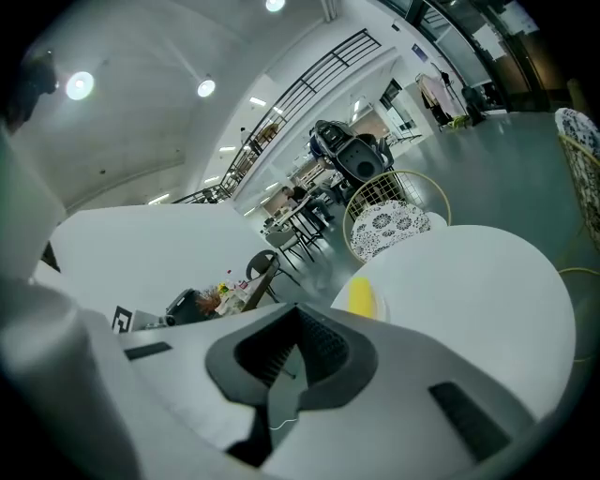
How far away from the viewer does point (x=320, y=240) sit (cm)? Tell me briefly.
The distance between the lens and point (x=320, y=240) is 274.5 cm.
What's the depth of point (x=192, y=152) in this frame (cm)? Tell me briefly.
Seen from the camera, point (x=192, y=152) lies at a depth of 400.4 cm.
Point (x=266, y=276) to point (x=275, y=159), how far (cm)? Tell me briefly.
Between point (x=266, y=276) and point (x=275, y=159), the distance is 447.3 cm.
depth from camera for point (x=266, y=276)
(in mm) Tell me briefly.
Looking through the camera, point (x=266, y=276) is about 1106 mm away.
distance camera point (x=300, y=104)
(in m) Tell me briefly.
In camera coordinates, point (x=300, y=104) has a depth of 3.411 m.
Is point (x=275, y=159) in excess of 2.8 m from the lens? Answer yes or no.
Yes
